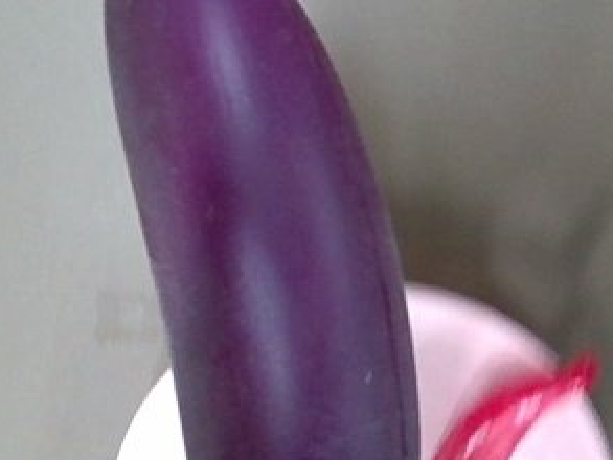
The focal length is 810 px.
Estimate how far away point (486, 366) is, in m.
0.308
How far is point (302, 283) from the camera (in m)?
0.106
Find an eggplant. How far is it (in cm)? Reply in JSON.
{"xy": [262, 212], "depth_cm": 10.4}
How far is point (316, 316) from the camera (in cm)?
10.8
